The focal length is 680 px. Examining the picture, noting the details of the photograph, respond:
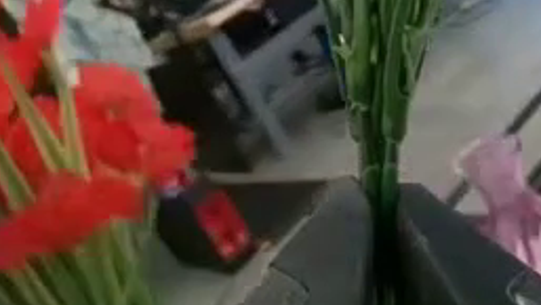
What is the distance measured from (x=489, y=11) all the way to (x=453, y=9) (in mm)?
377

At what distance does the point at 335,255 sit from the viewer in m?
0.079

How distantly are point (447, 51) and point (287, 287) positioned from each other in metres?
3.807

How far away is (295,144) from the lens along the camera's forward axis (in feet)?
12.058

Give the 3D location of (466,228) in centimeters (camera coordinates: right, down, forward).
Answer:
(2.5, 1.0, 8.7)

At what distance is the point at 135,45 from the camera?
3.761 meters

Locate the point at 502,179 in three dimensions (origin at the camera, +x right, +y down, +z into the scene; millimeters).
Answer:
(120, 14, 347)

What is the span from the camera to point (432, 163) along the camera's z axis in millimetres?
2623

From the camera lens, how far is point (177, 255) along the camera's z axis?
120.25 inches

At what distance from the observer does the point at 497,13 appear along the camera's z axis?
376.8 centimetres

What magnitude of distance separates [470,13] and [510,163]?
156.14 inches

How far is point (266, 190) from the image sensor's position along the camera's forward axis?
329.8 centimetres

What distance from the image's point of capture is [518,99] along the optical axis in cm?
268.0

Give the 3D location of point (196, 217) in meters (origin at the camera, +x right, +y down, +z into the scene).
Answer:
(-0.276, 0.246, 2.667)

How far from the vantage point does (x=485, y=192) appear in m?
0.353

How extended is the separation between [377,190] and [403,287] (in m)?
0.015
